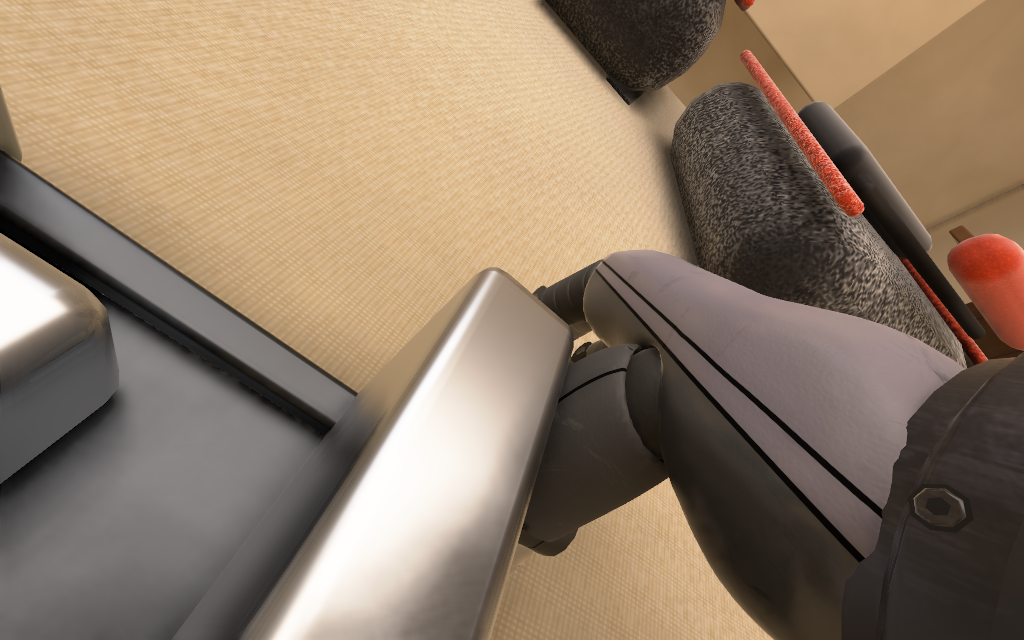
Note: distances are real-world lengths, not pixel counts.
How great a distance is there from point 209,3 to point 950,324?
0.88m

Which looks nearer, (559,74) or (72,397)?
(72,397)

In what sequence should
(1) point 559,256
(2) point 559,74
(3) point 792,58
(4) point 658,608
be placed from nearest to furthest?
(4) point 658,608 < (1) point 559,256 < (2) point 559,74 < (3) point 792,58

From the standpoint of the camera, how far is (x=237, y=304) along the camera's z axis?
161 millimetres

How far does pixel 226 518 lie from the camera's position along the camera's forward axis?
0.355ft

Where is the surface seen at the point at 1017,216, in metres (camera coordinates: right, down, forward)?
(2.161, -0.442, 1.700)

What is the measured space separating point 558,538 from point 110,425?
11.8 cm

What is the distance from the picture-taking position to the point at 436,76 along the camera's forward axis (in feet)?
1.11

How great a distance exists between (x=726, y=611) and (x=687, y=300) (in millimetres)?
272

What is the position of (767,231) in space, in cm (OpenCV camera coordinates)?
(25.8, -8.9, 40.2)

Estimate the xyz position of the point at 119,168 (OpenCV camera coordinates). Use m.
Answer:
(-0.156, -0.060, 0.158)

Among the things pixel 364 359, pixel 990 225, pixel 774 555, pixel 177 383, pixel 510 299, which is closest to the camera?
pixel 774 555

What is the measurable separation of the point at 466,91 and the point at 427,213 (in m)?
0.17

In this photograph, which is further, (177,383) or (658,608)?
(658,608)

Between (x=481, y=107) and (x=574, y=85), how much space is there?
25.7cm

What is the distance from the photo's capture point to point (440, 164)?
11.22 inches

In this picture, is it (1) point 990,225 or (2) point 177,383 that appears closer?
(2) point 177,383

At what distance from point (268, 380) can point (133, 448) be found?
34 millimetres

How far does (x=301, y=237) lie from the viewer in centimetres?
19.2

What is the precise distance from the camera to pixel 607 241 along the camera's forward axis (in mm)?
388

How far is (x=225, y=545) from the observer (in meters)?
0.11

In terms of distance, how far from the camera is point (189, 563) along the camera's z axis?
3.94 inches

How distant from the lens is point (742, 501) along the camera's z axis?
5.0 cm
